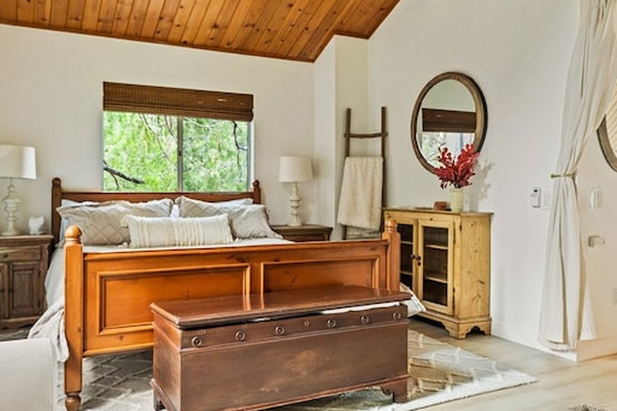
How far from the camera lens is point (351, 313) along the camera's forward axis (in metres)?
2.77

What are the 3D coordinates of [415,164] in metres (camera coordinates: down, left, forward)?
(-0.41, -1.07, 5.25)

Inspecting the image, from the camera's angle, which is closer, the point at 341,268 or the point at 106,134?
the point at 341,268

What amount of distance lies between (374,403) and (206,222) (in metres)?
2.22

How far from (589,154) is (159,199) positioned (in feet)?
12.8

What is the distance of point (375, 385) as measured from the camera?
2838 mm

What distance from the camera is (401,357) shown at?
2.92m

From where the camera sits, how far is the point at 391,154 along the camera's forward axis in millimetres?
5647

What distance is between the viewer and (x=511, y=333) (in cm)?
414

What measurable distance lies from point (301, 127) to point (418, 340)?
9.82ft

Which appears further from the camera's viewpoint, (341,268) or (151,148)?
(151,148)

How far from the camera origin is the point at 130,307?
9.57 ft

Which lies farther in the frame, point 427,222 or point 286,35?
point 286,35

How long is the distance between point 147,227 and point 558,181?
309cm

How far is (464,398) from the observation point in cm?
298

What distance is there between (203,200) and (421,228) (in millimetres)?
2298

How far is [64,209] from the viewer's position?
4.66m

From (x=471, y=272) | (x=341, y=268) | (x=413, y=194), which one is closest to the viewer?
(x=341, y=268)

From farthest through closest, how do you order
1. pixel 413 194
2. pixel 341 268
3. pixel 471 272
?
pixel 413 194
pixel 471 272
pixel 341 268

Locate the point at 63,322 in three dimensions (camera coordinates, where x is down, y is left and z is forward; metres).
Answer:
(0.61, 1.27, 2.79)

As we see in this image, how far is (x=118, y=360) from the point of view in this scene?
3.66 metres

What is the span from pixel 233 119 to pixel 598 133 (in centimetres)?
360

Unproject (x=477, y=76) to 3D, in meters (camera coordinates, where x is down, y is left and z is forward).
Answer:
(-1.11, -1.46, 4.49)
